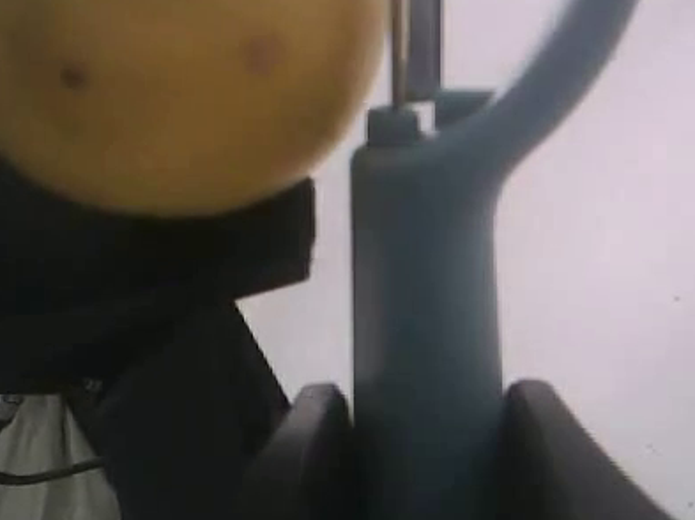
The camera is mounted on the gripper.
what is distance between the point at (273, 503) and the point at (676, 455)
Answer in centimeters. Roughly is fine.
approx. 19 centimeters
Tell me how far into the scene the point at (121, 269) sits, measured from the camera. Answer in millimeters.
approx. 106 millimeters
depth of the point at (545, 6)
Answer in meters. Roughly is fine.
approx. 0.30 meters
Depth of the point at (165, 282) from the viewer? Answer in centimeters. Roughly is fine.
approx. 11 centimeters
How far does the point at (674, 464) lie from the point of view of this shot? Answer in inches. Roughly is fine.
approx. 10 inches
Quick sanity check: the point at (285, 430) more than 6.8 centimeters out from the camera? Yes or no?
yes
